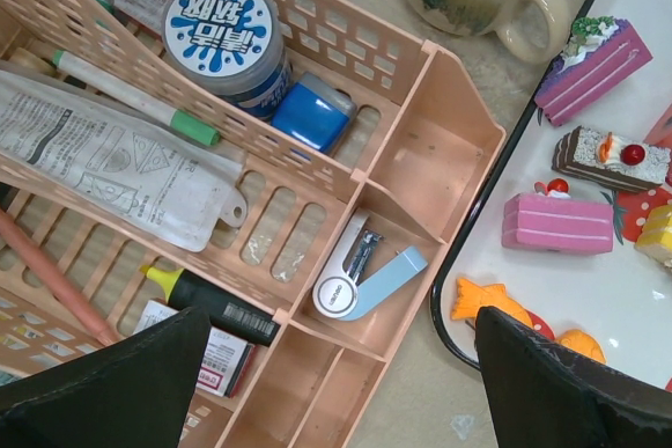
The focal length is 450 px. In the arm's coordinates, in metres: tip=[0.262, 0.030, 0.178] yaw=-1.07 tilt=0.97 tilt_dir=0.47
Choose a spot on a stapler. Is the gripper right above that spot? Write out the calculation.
Stapler: at (342, 298)
Spot straight below the gripper: (339, 312)
Gap right in the picture ~ 0.001 m
Gap up in the picture ~ 0.008 m
Picture right, in the arm's axes = (cos(yaw), sin(yaw)) = (cos(-1.07), sin(-1.07)) = (0.480, -0.877)
Picture up, in the arm's axes = (-sin(yaw), cos(yaw)) = (0.877, 0.480)
Move = gap right * picture right + gap up * picture up = 0.001 * (0.480, -0.877) + 0.008 * (0.877, 0.480) = (0.007, 0.003) m
Target = tip + move = (0.262, 0.030) + (0.007, 0.003) = (0.269, 0.033) m
Length of the move = sqrt(0.007**2 + 0.003**2) = 0.008 m
Lined up (within 0.02 m)? 0.008 < 0.02, so yes
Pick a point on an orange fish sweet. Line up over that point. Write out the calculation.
Orange fish sweet: at (473, 295)
Spot straight below the gripper: (339, 312)
Gap right in the picture ~ 0.088 m
Gap up in the picture ~ 0.010 m
Picture right, in the arm's axes = (cos(yaw), sin(yaw)) = (cos(-1.07), sin(-1.07)) = (0.480, -0.877)
Picture up, in the arm's axes = (-sin(yaw), cos(yaw)) = (0.877, 0.480)
Move = gap right * picture right + gap up * picture up = 0.088 * (0.480, -0.877) + 0.010 * (0.877, 0.480) = (0.051, -0.072) m
Target = tip + move = (0.262, 0.030) + (0.051, -0.072) = (0.313, -0.042) m
Length of the move = sqrt(0.051**2 + (-0.072)**2) = 0.088 m
Lined up already (within 0.02 m)? 0.088 >= 0.02, so no
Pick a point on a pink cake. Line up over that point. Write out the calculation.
Pink cake: at (540, 222)
Spot straight below the gripper: (339, 312)
Gap right in the picture ~ 0.129 m
Gap up in the picture ~ 0.057 m
Picture right, in the arm's axes = (cos(yaw), sin(yaw)) = (cos(-1.07), sin(-1.07)) = (0.480, -0.877)
Picture up, in the arm's axes = (-sin(yaw), cos(yaw)) = (0.877, 0.480)
Move = gap right * picture right + gap up * picture up = 0.129 * (0.480, -0.877) + 0.057 * (0.877, 0.480) = (0.112, -0.086) m
Target = tip + move = (0.262, 0.030) + (0.112, -0.086) = (0.374, -0.056) m
Length of the move = sqrt(0.112**2 + (-0.086)**2) = 0.141 m
Lined up already (within 0.02 m)? 0.141 >= 0.02, so no
